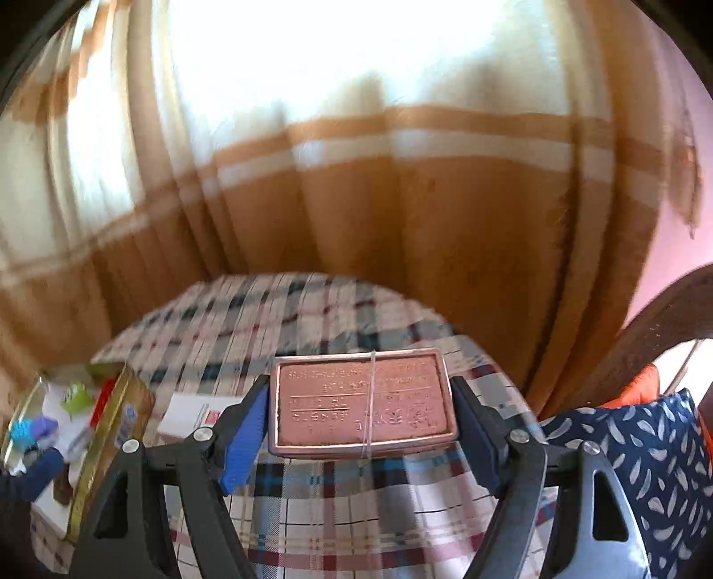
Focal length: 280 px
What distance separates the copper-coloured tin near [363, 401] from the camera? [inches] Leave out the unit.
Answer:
3.8
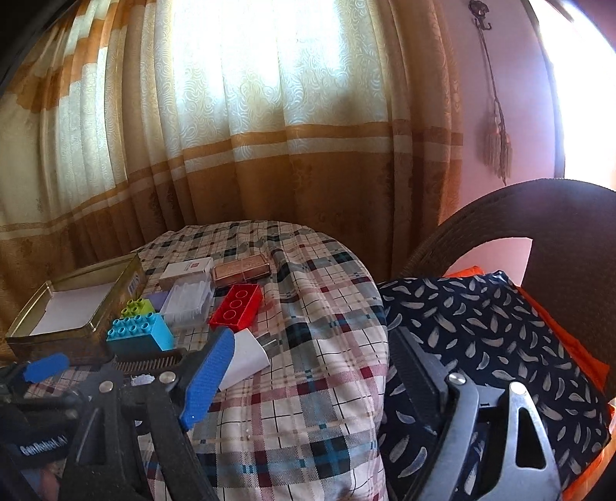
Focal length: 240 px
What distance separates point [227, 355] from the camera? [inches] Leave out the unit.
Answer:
3.8
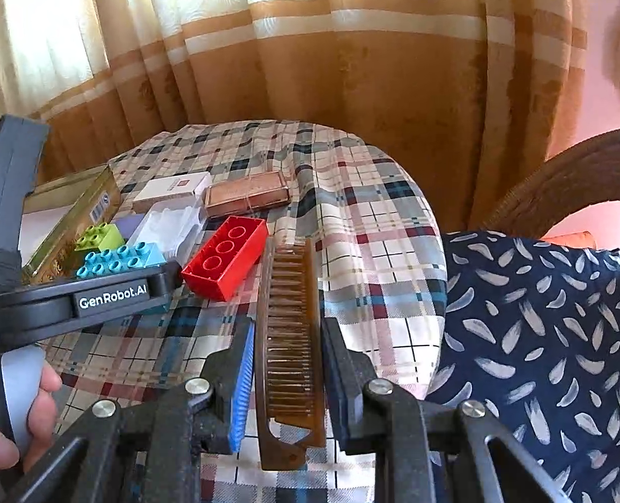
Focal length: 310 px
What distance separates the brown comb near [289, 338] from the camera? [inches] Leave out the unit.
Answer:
4.3
